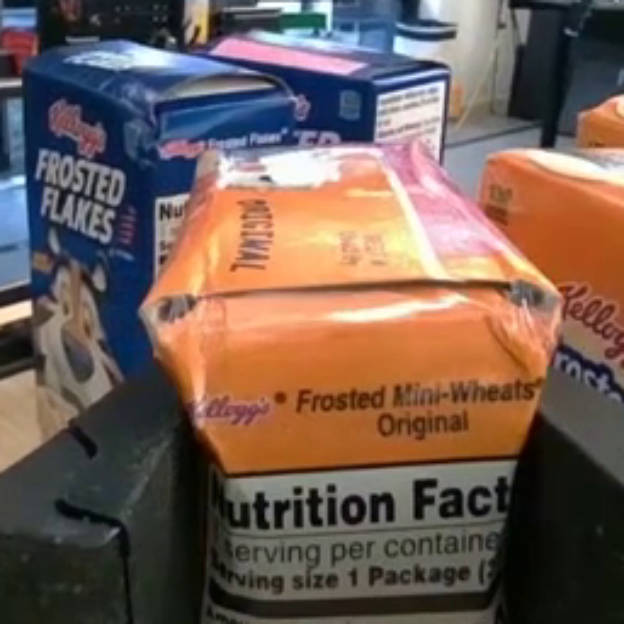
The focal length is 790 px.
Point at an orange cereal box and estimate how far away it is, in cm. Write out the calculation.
Position in the image: (348, 314)
Endpoints: (187, 404), (536, 397)
Apparent size = sqrt((536 - 187)^2 + (404 - 397)^2) = 349 px
Real size ≈ 3.4 cm
Depth = focal length * real size / apparent size = 790 * 3.4 / 349 = 7.7 cm
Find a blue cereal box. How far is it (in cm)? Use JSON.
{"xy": [134, 108], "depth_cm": 17.3}
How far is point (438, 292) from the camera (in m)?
0.078
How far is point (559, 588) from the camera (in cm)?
7.4
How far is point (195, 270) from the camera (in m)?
0.084
